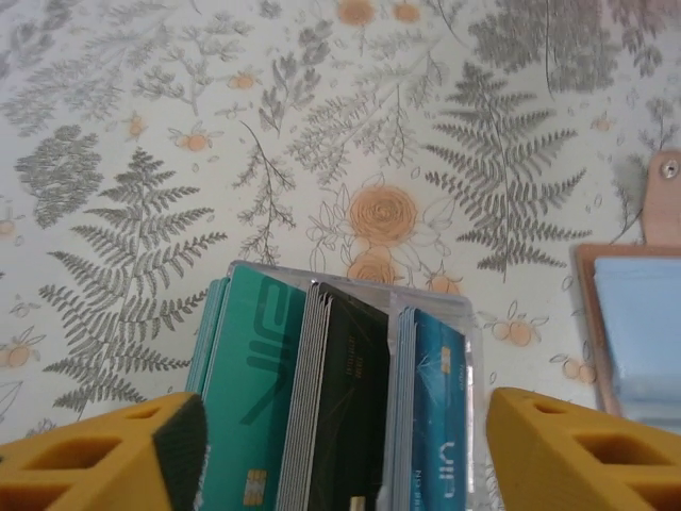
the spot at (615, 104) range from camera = 10.9 inches
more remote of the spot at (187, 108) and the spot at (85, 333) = the spot at (187, 108)
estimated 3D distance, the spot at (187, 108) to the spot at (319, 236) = 5.2 inches
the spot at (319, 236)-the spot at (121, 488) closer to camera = the spot at (121, 488)
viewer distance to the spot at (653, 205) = 9.4 inches
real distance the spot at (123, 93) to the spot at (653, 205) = 13.5 inches
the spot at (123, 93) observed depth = 11.3 inches
